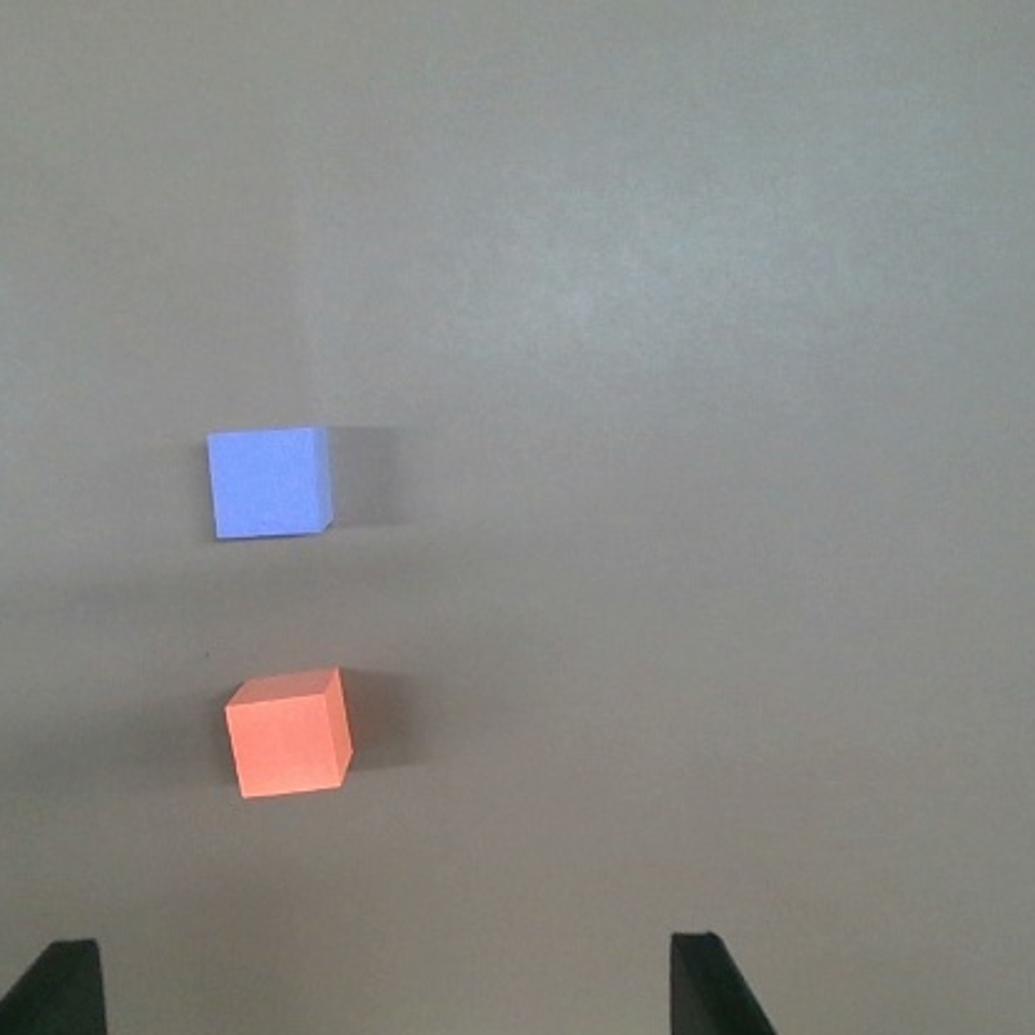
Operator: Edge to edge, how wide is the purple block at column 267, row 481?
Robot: 7.0 centimeters
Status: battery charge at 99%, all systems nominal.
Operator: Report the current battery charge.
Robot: 99%
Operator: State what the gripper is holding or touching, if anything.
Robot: The gripper isn't holding or touching anything.
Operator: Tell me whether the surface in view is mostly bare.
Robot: Yes, most of the surface is bare.
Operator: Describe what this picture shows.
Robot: A blue cube and an orange-red cube sit on a plain grey surface, with the dark tips of a gripper visible at the bottom edge.
